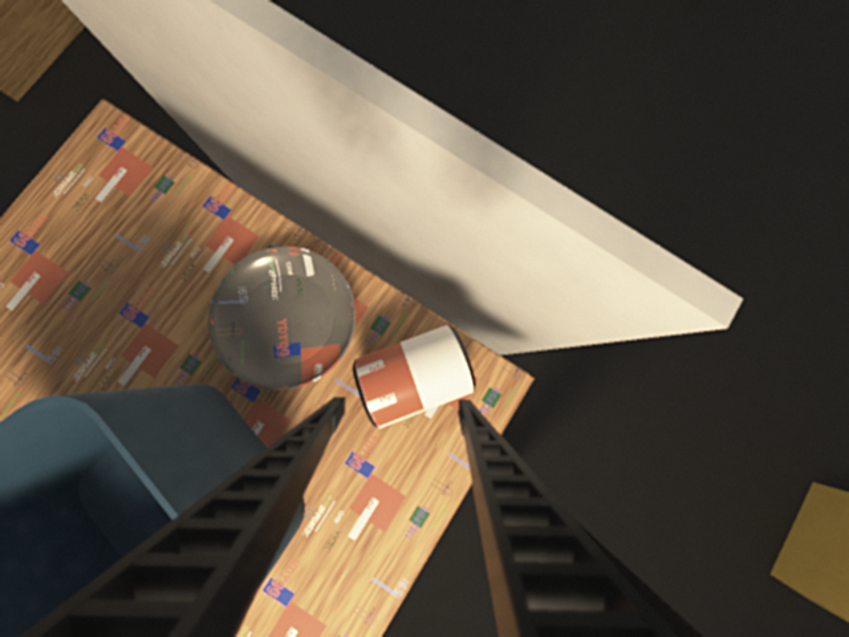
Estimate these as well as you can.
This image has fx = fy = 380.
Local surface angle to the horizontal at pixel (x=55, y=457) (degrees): 90
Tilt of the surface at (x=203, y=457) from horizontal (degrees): 90
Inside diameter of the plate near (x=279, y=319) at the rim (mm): 152
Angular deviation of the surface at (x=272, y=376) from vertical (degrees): 59
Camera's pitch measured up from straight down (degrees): 8
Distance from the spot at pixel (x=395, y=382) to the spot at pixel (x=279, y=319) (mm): 166
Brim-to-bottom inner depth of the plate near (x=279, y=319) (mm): 17
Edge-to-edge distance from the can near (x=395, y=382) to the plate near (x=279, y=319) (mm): 17
